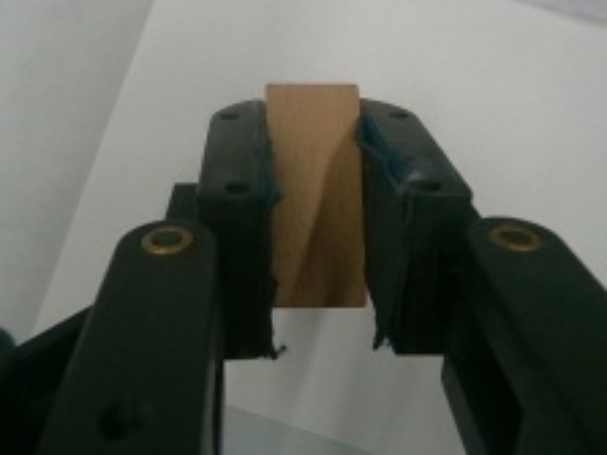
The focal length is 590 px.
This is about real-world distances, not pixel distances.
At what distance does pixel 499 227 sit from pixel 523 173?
0.056 metres

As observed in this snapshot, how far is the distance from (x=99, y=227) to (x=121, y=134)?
22 millimetres

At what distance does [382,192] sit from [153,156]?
0.206 feet

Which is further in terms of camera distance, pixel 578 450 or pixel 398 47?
pixel 398 47

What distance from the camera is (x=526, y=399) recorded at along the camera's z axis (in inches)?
2.49

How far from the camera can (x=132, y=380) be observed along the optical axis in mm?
56

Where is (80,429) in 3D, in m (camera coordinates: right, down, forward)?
(-0.019, 0.017, 0.051)

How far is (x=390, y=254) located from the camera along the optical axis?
8.9cm

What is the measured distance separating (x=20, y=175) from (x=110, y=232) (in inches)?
1.00

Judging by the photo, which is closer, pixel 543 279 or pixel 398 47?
pixel 543 279

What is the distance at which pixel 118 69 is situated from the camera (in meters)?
0.135

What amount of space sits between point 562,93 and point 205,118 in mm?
81

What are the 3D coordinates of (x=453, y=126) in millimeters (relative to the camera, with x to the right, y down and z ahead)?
(33, -23, 133)

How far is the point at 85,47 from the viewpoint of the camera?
0.445 feet

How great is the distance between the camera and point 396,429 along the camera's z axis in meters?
0.127

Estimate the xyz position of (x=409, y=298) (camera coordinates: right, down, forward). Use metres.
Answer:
(0.015, 0.010, 0.087)

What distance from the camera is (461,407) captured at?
0.270 ft

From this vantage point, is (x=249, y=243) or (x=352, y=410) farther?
(x=352, y=410)

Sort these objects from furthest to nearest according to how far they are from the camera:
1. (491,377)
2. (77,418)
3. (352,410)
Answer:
(352,410) → (491,377) → (77,418)

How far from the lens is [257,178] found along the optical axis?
0.085 m

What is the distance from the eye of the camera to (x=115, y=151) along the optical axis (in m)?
0.133

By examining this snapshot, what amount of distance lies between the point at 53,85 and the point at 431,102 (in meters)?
0.088

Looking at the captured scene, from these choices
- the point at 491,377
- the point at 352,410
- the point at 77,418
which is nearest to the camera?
the point at 77,418
